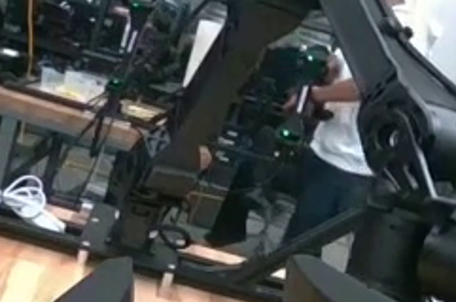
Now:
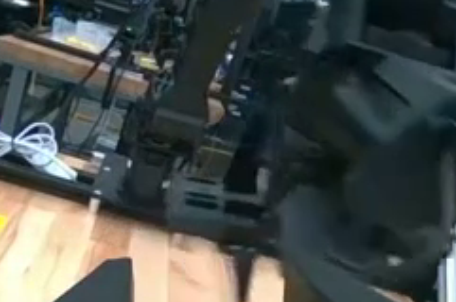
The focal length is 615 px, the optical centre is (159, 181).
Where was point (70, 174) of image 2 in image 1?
[59, 226]
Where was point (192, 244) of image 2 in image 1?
[181, 294]
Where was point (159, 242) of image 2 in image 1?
[148, 293]
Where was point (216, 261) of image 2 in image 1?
out of view
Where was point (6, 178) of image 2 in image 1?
out of view
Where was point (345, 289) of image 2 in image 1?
on the gripper
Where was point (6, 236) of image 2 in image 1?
out of view
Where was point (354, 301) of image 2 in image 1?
on the gripper
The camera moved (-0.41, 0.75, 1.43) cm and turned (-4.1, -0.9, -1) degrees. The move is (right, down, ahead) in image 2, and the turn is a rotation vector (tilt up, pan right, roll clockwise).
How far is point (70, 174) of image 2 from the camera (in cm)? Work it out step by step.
Same point in image 1: (59, 226)
Lens distortion: small
Corrected for the turn = (59, 226) rotated by (4.1, 0.9, 1) degrees = (69, 180)
Disparity in y = 180 − 174 = 6 px, too small to triangulate
Depth by eye ≈ 77.5 cm
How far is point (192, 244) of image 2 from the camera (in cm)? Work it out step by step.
Same point in image 1: (181, 294)
Lens distortion: small
Corrected for the turn = (181, 294) rotated by (4.1, 0.9, 1) degrees = (189, 250)
Disparity in y = 250 − 244 = 6 px, too small to triangulate
Depth by eye ≈ 73.3 cm
